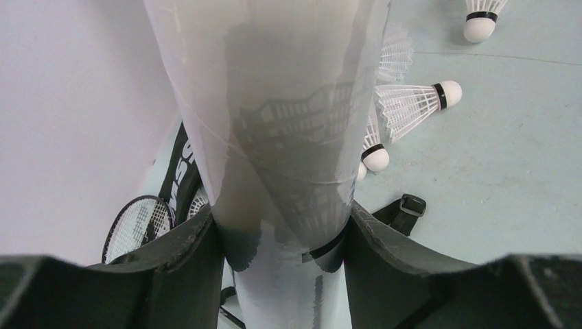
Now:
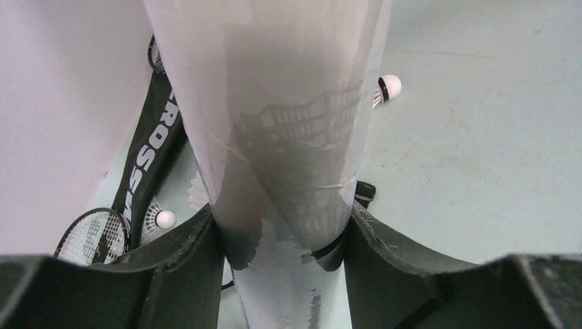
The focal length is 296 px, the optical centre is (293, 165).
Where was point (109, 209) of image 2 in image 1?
[156, 197]
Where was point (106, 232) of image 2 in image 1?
[153, 219]
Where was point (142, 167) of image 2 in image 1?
[187, 159]
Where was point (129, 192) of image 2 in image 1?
[174, 183]
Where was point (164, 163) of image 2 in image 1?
hidden
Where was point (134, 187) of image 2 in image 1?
[180, 178]
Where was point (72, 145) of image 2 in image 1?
[124, 134]
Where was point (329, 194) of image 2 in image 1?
moved
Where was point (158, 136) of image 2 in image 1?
hidden
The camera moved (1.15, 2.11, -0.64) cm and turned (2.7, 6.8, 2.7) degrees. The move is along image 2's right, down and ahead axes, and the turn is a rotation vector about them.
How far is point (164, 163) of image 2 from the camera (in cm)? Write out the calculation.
Same point in image 1: hidden, so can't triangulate
Depth by eye ≈ 46.9 cm
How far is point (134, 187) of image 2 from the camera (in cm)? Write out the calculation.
Same point in image 1: (180, 178)
Lens distortion: small
Corrected for the turn = (180, 178) rotated by (-2.7, -6.8, -2.7) degrees = (138, 200)
Shift in y = 200 - 187 = 13 px
Pixels from centre = 200 - 165 = 35 px
Depth = (focal length * move down - pixels from centre * move ahead) / shift = (296 * 2.11 - 35 * (-0.64)) / 13 = (624.56 - (-22.4)) / 13 = 646.96 / 13 = 49.8 cm
